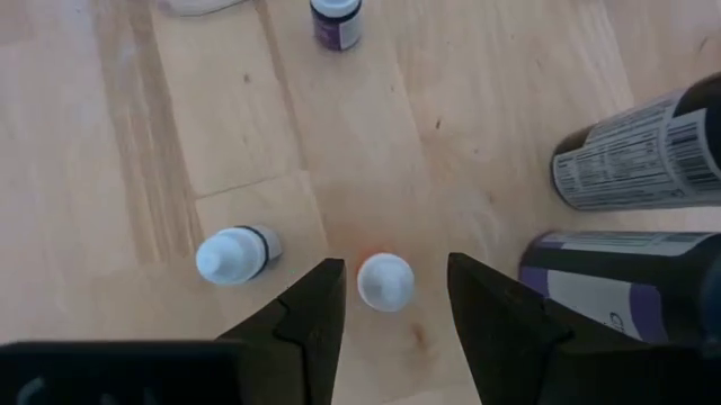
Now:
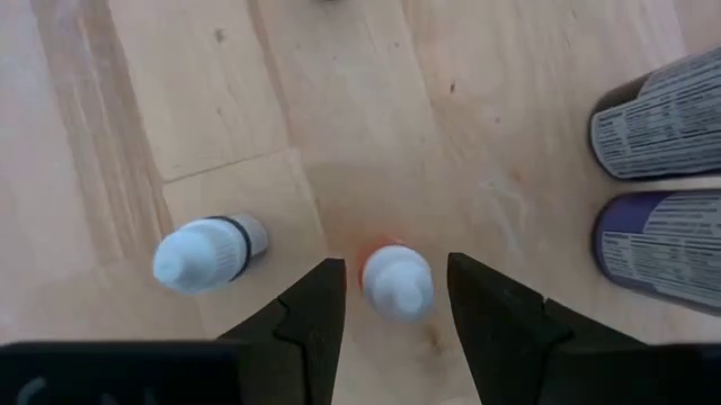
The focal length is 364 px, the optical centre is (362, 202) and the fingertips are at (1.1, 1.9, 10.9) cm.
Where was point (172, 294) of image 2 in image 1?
[203, 290]
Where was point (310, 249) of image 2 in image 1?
[315, 255]
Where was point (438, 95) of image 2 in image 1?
[426, 130]
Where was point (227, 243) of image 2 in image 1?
[251, 247]
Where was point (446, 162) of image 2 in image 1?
[432, 185]
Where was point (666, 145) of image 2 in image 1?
[605, 186]
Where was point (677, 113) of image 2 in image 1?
[609, 161]
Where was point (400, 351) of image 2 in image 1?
[389, 347]
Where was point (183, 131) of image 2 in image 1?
[214, 155]
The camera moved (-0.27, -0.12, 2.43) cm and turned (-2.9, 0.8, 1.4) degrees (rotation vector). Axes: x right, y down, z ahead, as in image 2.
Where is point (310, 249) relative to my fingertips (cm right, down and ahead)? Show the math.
In image 1: (315, 255)
Lens distortion: small, but the shift is too small to rely on once the turn is undone
Depth ≈ 12.4 cm
Right of the camera = (x - centre x) * depth / focal length = (310 - 362) * 12.4 / 364 = -1.8 cm
Down from the camera = (y - centre y) * depth / focal length = (249 - 202) * 12.4 / 364 = 1.6 cm
Offset = (right, down, depth) - fingertips = (-1.8, 1.6, 12.4) - (1.1, 1.9, 10.9) = (-2.9, -0.3, 1.5) cm
Would closing now pinch that exact spot? maybe
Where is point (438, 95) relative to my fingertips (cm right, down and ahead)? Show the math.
In image 1: (426, 130)
Lens distortion: small
With the camera's turn undone = (426, 130) rotated by (2.9, -0.8, -1.4) degrees = (419, 109)
Parallax in x = 419 - 438 = -19 px
Pixels from centre = 419 - 362 = 57 px
Depth = (focal length * move right - pixels from centre * move ahead) / parallax = (364 * (-0.27) - 57 * 2.43) / (-19) = (-98.28 - 138.51) / (-19) = -236.79 / (-19) = 12.5 cm
Right of the camera = (x - centre x) * depth / focal length = (438 - 362) * 12.5 / 364 = 2.6 cm
Down from the camera = (y - centre y) * depth / focal length = (95 - 202) * 12.5 / 364 = -3.7 cm
Offset = (right, down, depth) - fingertips = (2.6, -3.7, 12.5) - (1.1, 1.9, 10.9) = (1.5, -5.6, 1.6) cm
Would closing now pinch that exact spot? no
